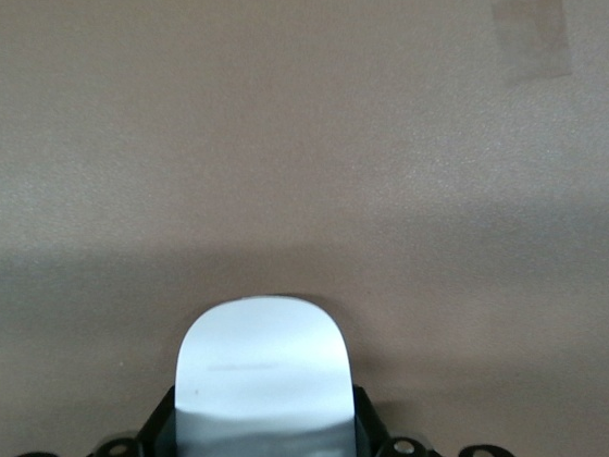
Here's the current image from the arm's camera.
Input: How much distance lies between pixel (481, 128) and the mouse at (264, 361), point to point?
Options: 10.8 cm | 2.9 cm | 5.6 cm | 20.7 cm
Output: 10.8 cm
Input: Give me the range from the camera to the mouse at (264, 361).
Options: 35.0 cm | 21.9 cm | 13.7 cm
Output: 13.7 cm
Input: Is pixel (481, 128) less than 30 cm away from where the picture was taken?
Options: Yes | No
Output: Yes
